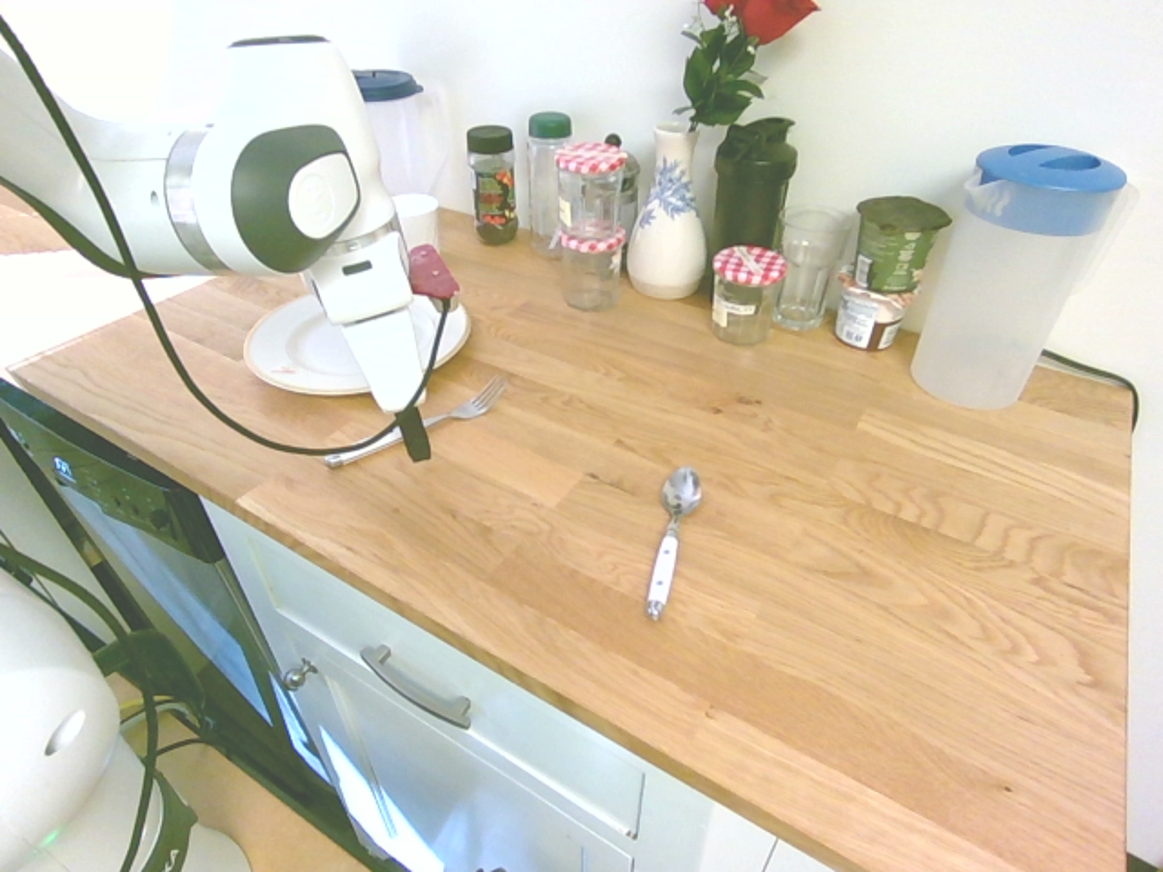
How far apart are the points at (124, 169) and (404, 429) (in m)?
0.275
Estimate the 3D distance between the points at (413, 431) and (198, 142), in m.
0.278
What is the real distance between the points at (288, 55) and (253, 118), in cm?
5.9
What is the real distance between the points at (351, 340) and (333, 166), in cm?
12.2
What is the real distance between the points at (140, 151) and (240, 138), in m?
0.068
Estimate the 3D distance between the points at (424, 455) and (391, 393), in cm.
11.8
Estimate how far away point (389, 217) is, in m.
0.555
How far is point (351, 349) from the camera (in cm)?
52.4
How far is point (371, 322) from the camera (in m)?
0.528
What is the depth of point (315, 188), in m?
0.443
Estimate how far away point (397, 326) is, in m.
0.530
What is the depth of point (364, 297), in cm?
51.3
